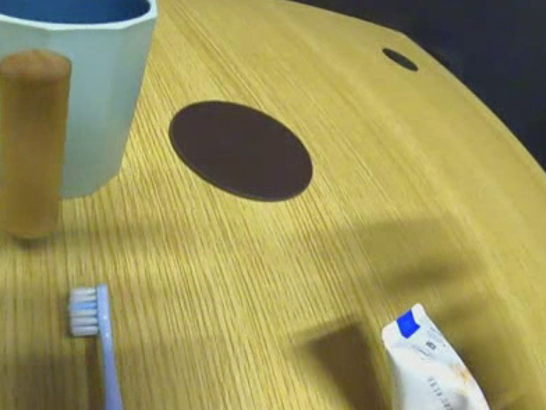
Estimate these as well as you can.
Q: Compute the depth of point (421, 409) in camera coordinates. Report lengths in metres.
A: approximately 0.168 metres
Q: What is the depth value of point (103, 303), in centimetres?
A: approximately 16.5 centimetres
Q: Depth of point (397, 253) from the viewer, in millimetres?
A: approximately 286 millimetres
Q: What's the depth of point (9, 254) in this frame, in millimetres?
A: approximately 174 millimetres
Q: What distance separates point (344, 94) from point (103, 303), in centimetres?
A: approximately 33.4 centimetres
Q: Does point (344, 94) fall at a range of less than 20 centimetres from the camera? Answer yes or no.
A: no
